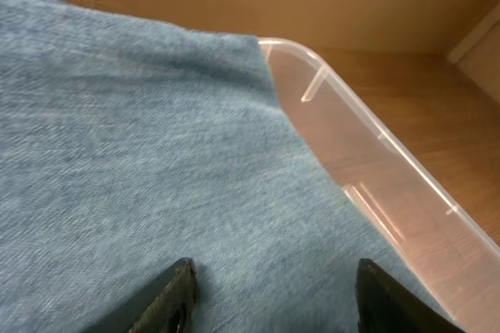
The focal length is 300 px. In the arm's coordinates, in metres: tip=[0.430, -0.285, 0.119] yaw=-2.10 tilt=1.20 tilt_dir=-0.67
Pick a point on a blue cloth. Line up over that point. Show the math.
Blue cloth: pixel (151, 166)
Going straight down, the gripper lands at: (270, 279)
Offset right in the image ≈ -0.047 m
Offset up in the image ≈ 0.033 m
Image right, in the arm's axes = (cos(yaw), sin(yaw)) = (cos(-2.10), sin(-2.10)) = (-0.505, -0.863)
Image up, in the arm's axes = (-sin(yaw), cos(yaw)) = (0.863, -0.505)
Move = offset right × image right + offset up × image up = -0.047 × (-0.505, -0.863) + 0.033 × (0.863, -0.505) = (0.052, 0.024) m
Goal = tip + move = (0.430, -0.285) + (0.052, 0.024) = (0.482, -0.261) m
Length of the move = √(0.052² + 0.024²) = 0.057 m
Lined up to begin with (within 0.02 m)? 0.057 ≥ 0.02, so no
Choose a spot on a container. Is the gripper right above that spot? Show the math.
Container: pixel (478, 285)
Going straight down, the gripper lands at: (270, 279)
Offset right in the image ≈ 0.256 m
Offset up in the image ≈ 0.071 m
Image right, in the arm's axes = (cos(yaw), sin(yaw)) = (cos(-2.10), sin(-2.10)) = (-0.505, -0.863)
Image up, in the arm's axes = (-sin(yaw), cos(yaw)) = (0.863, -0.505)
Move = offset right × image right + offset up × image up = 0.256 × (-0.505, -0.863) + 0.071 × (0.863, -0.505) = (-0.068, -0.257) m
Goal = tip + move = (0.430, -0.285) + (-0.068, -0.257) = (0.362, -0.542) m
Length of the move = √((-0.068)² + (-0.257)²) = 0.266 m
Lined up (within 0.02 m)? 0.266 ≥ 0.02, so no
